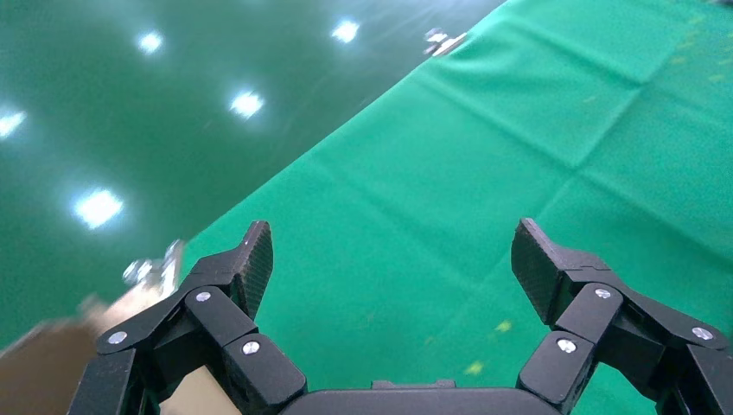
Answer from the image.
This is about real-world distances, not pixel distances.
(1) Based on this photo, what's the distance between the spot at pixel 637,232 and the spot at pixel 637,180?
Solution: 9.8 cm
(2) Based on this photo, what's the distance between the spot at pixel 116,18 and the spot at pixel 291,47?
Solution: 33.1 cm
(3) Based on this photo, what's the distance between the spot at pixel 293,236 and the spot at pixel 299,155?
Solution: 13.3 cm
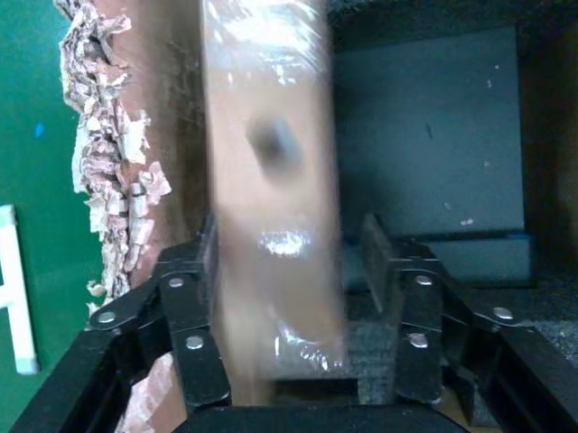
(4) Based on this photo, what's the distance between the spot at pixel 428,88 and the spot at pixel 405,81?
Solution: 2.0 cm
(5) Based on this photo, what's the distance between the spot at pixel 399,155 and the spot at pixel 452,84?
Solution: 6.8 cm
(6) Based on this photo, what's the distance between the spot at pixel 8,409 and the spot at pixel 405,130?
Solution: 53.7 cm
